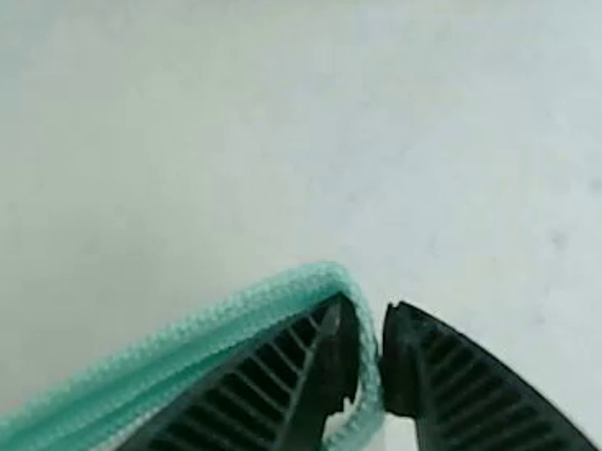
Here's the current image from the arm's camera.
camera to the spot at (x=318, y=350) distance pls
=> Close to 13.0 cm.
camera to the spot at (x=558, y=218) distance pls
=> Close to 33.9 cm.
camera to the spot at (x=74, y=111) distance pls
=> Close to 40.9 cm.
camera to the spot at (x=224, y=69) distance pls
=> Close to 40.4 cm.
